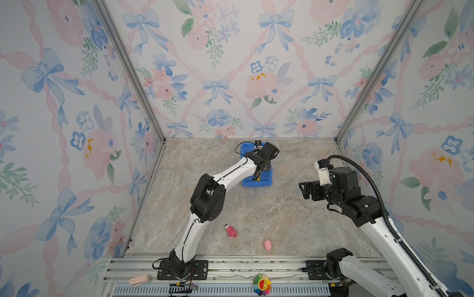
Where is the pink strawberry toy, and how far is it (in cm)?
(231, 233), 81.8 cm
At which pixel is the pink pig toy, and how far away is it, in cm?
(267, 243), 80.8 cm
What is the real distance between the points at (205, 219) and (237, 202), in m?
0.392
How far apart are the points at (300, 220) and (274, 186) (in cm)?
21.4
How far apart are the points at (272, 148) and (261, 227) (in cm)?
38.6
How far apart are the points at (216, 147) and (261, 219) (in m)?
0.533
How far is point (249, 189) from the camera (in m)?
0.991
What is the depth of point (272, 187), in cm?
100.5
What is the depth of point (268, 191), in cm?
98.7
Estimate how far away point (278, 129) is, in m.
1.212
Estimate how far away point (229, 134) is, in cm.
123.7
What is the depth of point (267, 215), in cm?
90.6
